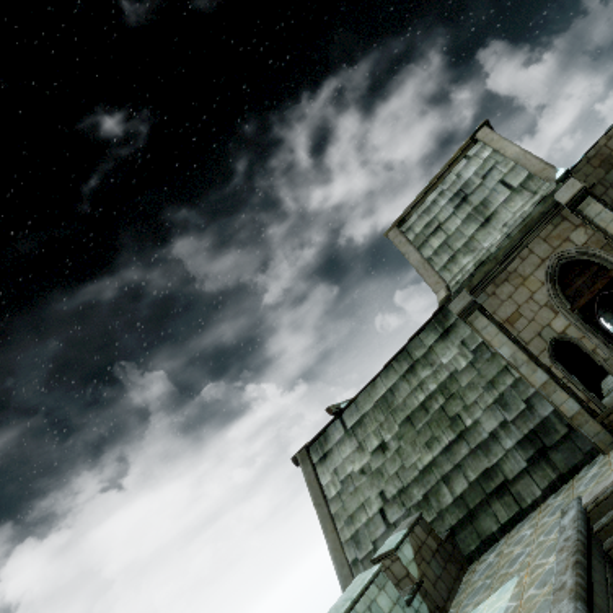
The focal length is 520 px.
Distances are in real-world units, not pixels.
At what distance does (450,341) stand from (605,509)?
723 centimetres

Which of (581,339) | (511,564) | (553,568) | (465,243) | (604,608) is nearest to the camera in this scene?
(604,608)

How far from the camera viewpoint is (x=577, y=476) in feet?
41.8

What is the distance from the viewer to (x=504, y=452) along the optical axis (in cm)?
1454

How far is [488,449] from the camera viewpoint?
1491cm

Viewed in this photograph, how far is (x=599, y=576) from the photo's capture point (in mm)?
8908

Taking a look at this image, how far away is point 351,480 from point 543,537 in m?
7.82

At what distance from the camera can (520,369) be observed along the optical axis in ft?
42.7

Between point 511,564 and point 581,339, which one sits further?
point 581,339

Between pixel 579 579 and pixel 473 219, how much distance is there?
921 centimetres

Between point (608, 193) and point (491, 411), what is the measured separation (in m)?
7.91

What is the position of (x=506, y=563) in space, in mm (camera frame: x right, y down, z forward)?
(4274, 5289, 11777)

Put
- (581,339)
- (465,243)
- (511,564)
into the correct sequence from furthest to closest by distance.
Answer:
1. (465,243)
2. (581,339)
3. (511,564)

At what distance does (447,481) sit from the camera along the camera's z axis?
15523mm

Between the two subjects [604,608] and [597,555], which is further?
[597,555]

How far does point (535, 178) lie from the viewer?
13.4m

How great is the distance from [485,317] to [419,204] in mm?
4742

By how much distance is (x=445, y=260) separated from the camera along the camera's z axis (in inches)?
581

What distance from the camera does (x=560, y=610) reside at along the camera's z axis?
24.7ft

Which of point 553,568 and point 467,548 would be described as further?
point 467,548

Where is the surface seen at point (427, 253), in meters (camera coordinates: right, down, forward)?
(3.70, -1.66, 15.41)

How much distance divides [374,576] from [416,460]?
5504 mm

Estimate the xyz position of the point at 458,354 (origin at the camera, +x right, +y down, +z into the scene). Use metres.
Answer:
(4.88, 1.39, 16.67)
